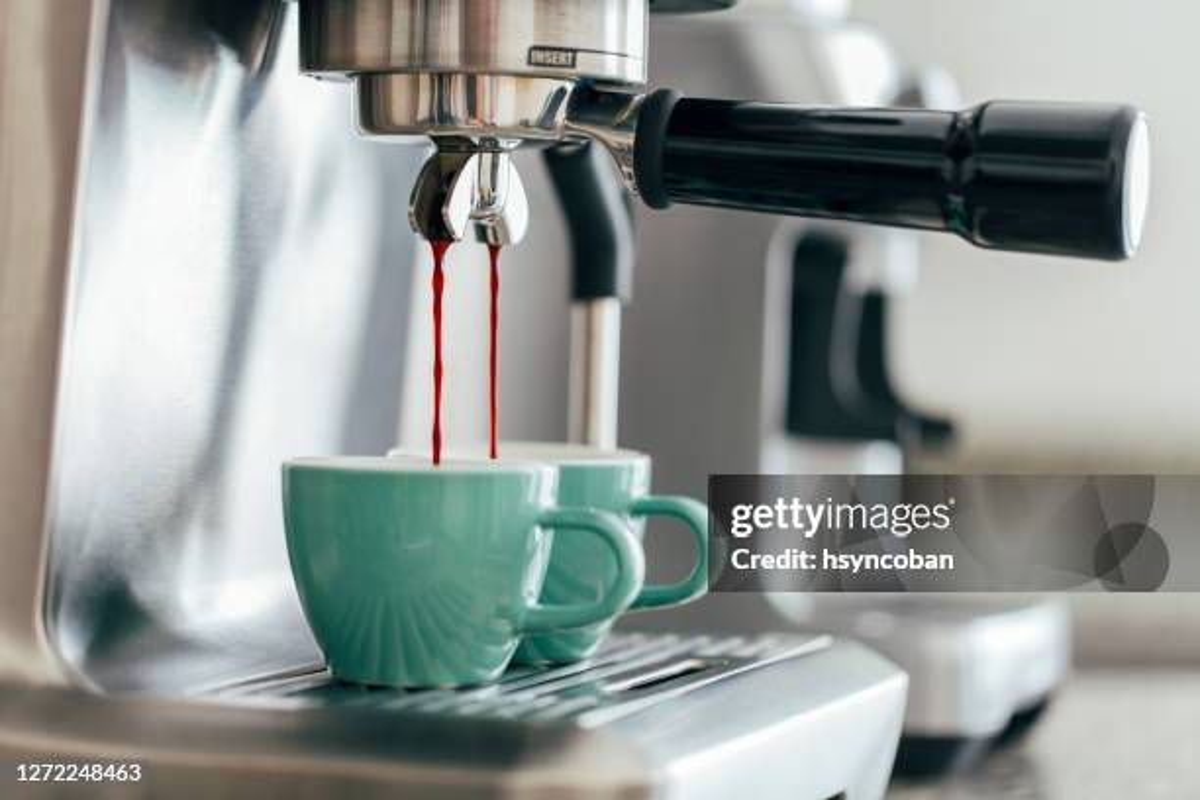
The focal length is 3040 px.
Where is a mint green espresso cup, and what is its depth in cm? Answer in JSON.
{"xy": [436, 563], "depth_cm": 71.7}
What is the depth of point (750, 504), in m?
1.010
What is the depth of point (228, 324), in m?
0.782
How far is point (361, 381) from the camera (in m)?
0.860
